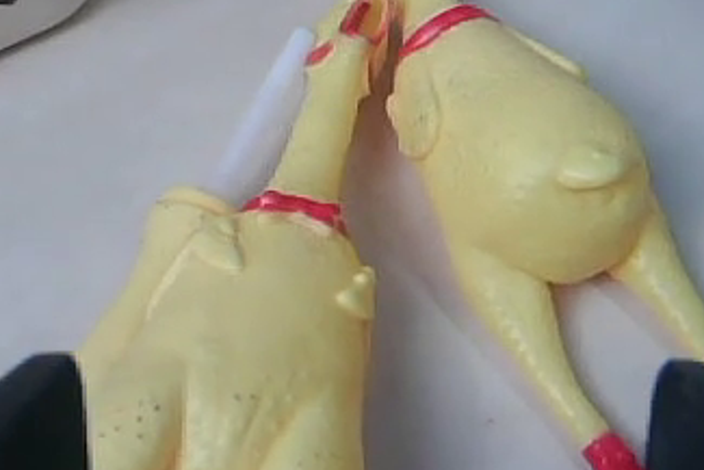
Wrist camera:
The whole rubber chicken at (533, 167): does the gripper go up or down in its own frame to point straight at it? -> down
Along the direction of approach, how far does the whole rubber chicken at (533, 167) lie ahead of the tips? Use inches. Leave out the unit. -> 10.4
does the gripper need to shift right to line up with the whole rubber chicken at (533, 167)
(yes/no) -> yes
